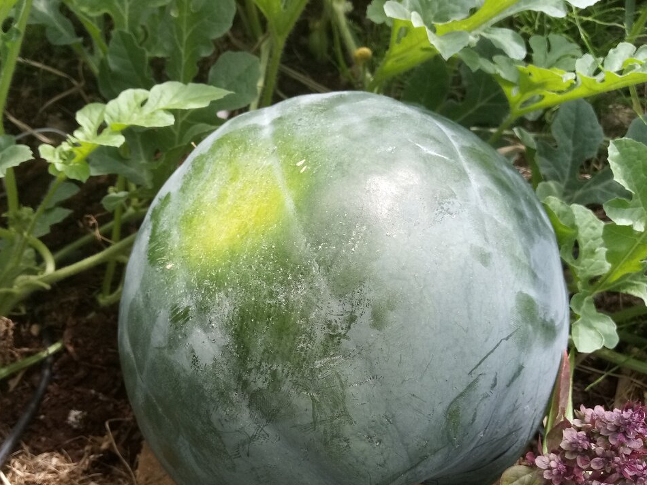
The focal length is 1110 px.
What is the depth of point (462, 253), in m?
0.53
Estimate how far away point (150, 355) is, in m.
0.55
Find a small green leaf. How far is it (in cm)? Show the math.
Pixel: (575, 155)
Edge pixels: (566, 103), (582, 204)
Span in the image = √((582 - 566)² + (204 - 103)²) = 102 px
True span ≈ 6.1 cm
Distance from the camera = focal length · true span / span in the image = 1110 · 6.1 / 102 = 66.4 cm
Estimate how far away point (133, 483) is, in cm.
67.6
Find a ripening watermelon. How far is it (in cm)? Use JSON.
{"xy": [342, 318], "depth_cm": 51.6}
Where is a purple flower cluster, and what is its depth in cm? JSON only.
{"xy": [595, 462], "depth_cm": 50.8}
